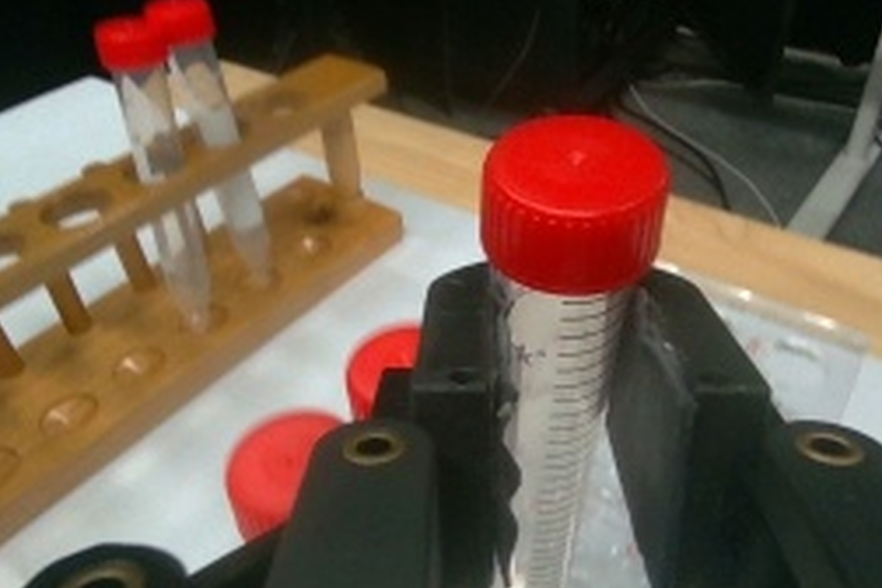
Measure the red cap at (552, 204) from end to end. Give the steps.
True span ≈ 1.6 cm
Edges: (484, 204), (663, 204)
Span in the image = 663 − 484 = 179 px
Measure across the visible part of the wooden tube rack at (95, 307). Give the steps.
True span ≈ 9.0 cm
Edges: (17, 203), (174, 410)
Span in the image = √((174 − 17)² + (410 − 203)²) = 260 px
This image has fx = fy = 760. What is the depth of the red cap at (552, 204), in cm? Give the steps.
Depth = focal length × true span ÷ span in the image = 760 × 1.6 ÷ 179 = 6.8 cm
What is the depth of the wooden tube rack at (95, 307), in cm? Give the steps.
Depth = focal length × true span ÷ span in the image = 760 × 9.0 ÷ 260 = 26.3 cm
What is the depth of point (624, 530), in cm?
16.8
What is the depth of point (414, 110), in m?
1.63
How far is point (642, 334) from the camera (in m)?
0.08
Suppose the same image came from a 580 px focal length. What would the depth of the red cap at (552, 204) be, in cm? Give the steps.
Depth = focal length × true span ÷ span in the image = 580 × 1.6 ÷ 179 = 5.2 cm
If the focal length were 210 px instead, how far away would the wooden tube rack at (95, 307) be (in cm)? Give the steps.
Depth = focal length × true span ÷ span in the image = 210 × 9.0 ÷ 260 = 7.3 cm
